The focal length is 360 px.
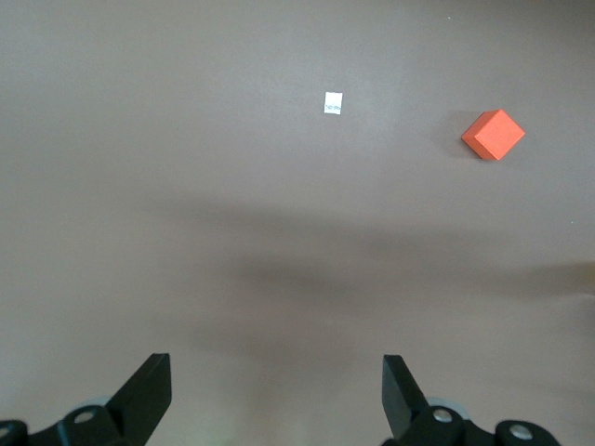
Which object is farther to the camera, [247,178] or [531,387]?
[531,387]

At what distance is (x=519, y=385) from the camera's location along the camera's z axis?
619 millimetres

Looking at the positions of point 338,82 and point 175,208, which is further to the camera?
point 175,208

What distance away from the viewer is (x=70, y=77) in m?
0.531

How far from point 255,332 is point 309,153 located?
12.29 inches

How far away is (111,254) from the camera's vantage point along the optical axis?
59.3 centimetres

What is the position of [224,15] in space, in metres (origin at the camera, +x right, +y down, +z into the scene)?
(-0.107, -0.299, 0.504)

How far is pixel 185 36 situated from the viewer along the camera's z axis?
513 millimetres

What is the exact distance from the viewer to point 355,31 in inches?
19.81

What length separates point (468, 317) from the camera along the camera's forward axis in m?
0.595

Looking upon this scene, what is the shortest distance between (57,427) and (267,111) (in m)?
0.489

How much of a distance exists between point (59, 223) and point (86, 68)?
248mm

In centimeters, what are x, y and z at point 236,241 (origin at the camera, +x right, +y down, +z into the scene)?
(-10.2, 2.3, 58.0)

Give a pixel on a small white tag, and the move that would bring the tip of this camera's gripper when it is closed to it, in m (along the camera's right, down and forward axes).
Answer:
[334, 103], offset (0.060, -0.243, 0.362)

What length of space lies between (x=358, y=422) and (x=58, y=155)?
0.678 m

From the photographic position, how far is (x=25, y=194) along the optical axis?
575mm

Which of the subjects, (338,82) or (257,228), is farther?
(257,228)

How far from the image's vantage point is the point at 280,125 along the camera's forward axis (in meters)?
0.536
